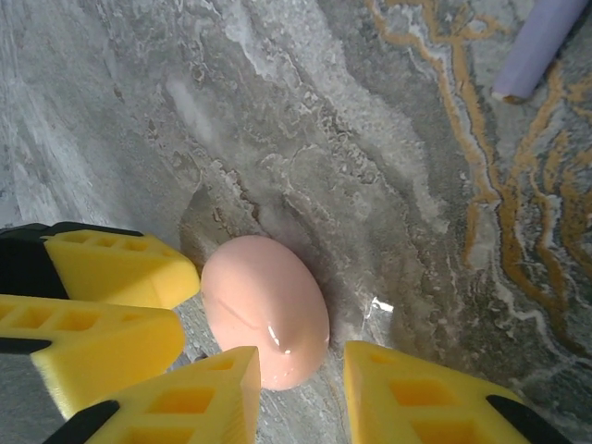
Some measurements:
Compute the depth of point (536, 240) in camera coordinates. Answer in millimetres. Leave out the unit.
66

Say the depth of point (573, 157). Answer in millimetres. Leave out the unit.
59

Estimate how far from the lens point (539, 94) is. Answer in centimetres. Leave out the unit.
6.0

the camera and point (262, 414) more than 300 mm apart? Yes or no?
No.

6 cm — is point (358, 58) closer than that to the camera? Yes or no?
No.

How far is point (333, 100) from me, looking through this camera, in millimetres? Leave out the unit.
89

